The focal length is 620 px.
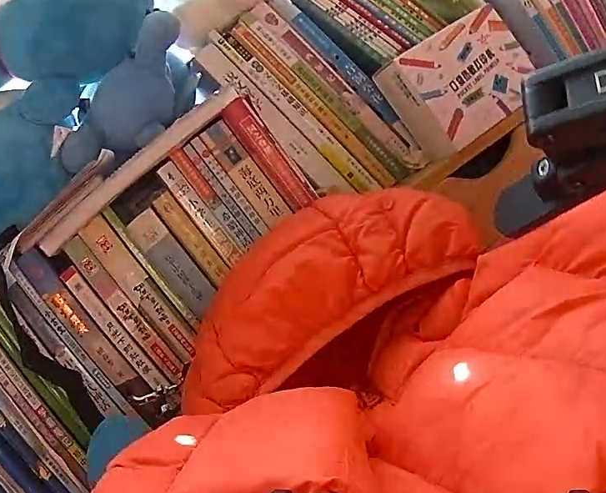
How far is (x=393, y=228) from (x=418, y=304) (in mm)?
52

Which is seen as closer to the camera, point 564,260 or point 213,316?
point 564,260

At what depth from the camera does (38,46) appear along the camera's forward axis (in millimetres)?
466

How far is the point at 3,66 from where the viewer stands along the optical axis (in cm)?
48.7

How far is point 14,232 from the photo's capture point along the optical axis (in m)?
0.471

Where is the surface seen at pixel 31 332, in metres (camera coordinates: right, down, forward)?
(-0.220, 0.059, 0.464)

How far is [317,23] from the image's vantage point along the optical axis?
1.806ft

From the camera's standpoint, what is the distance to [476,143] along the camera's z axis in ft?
1.639

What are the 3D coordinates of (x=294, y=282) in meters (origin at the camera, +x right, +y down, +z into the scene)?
(-0.005, 0.021, 0.370)

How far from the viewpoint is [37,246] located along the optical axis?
0.469 metres

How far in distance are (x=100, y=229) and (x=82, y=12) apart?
0.180m

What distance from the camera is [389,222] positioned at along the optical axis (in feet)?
1.292

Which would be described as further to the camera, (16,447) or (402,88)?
(402,88)

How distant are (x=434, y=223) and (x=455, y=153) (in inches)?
5.51

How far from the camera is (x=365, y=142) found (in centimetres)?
55.6

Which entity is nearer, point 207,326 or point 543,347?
point 543,347

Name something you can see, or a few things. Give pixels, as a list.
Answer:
- orange puffy hooded jacket (603, 356)

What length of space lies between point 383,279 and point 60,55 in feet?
1.087
